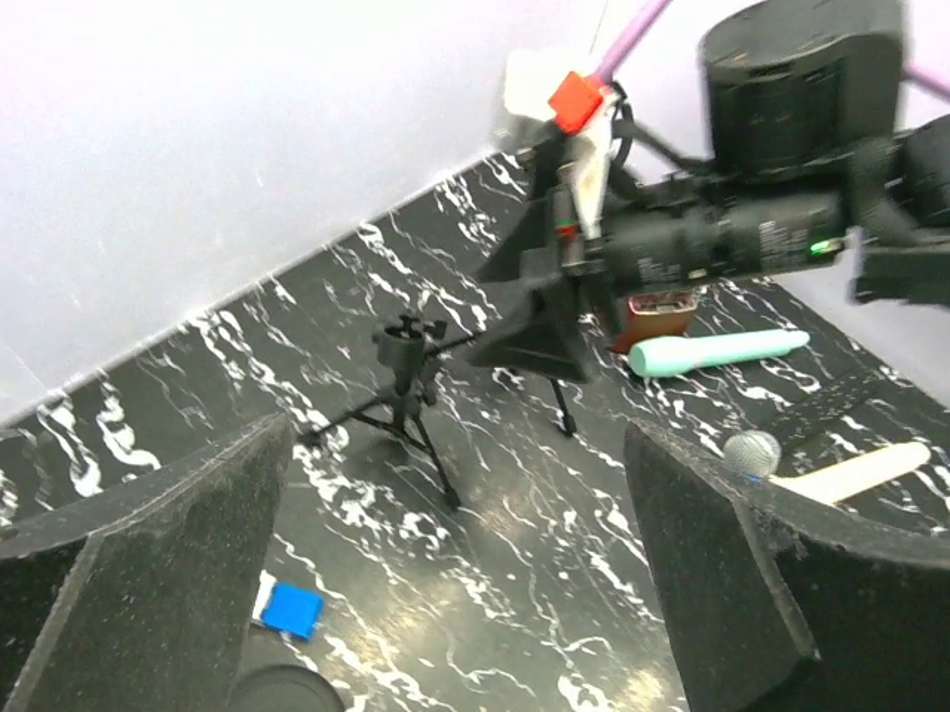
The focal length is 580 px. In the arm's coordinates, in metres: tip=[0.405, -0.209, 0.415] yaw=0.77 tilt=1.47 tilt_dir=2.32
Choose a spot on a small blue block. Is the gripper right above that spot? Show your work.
Small blue block: pixel (291, 611)
Going straight down, the gripper lands at: (383, 648)
Gap right in the image ≈ -0.075 m
Gap up in the image ≈ 0.021 m
Image right, in the arm's axes = (cos(yaw), sin(yaw)) = (cos(0.77), sin(0.77)) = (0.718, 0.696)
Image up, in the arm's axes = (-sin(yaw), cos(yaw)) = (-0.696, 0.718)
Move = gap right · image right + gap up · image up = -0.075 · (0.718, 0.696) + 0.021 · (-0.696, 0.718) = (-0.068, -0.037) m
Goal = tip + move = (0.405, -0.209) + (-0.068, -0.037) = (0.337, -0.246) m
Distance to move = √((-0.068)² + (-0.037)²) = 0.077 m
Lined up (within 0.02 m)? 0.077 ≥ 0.02, so no
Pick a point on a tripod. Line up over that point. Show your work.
Tripod: pixel (410, 347)
Going straight down, the gripper lands at: (383, 648)
Gap right in the image ≈ -0.004 m
Gap up in the image ≈ 0.139 m
Image right, in the arm's axes = (cos(yaw), sin(yaw)) = (cos(0.77), sin(0.77)) = (0.718, 0.696)
Image up, in the arm's axes = (-sin(yaw), cos(yaw)) = (-0.696, 0.718)
Move = gap right · image right + gap up · image up = -0.004 · (0.718, 0.696) + 0.139 · (-0.696, 0.718) = (-0.100, 0.097) m
Goal = tip + move = (0.405, -0.209) + (-0.100, 0.097) = (0.305, -0.112) m
Distance to move = √((-0.100)² + 0.097²) = 0.139 m
Lined up before moving (within 0.02 m)? 0.139 ≥ 0.02, so no
